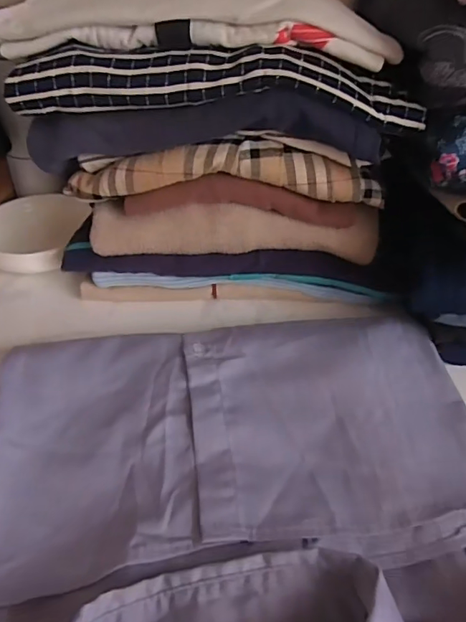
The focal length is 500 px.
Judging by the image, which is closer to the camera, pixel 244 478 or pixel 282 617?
pixel 282 617

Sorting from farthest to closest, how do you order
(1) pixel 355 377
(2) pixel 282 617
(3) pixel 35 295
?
(3) pixel 35 295, (1) pixel 355 377, (2) pixel 282 617

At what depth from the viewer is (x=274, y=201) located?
0.40 meters

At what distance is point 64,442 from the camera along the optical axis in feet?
1.13

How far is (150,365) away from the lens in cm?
38.4

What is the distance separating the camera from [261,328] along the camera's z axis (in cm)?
41.3

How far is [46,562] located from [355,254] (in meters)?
0.31

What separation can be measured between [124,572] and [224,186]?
0.893ft

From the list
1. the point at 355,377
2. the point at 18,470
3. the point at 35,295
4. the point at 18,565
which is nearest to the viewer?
the point at 18,565

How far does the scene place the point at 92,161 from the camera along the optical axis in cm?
41.5

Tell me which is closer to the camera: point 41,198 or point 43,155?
point 43,155

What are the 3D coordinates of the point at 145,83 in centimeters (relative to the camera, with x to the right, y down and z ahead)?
(-6.1, -15.9, 34.2)

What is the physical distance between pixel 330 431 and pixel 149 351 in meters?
0.15

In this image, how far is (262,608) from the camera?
0.849 feet

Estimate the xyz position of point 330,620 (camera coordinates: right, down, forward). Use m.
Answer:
(0.049, 0.155, 0.256)

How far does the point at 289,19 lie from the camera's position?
0.33m

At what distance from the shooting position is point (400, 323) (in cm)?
41.1

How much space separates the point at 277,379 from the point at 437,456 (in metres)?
0.12

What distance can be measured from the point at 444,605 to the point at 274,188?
294 millimetres

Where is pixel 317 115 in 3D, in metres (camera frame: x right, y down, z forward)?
(0.060, -0.137, 0.337)

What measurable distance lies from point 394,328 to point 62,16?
0.35 metres

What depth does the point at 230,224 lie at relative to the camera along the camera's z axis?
1.353 feet

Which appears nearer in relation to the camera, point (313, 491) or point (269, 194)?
point (313, 491)
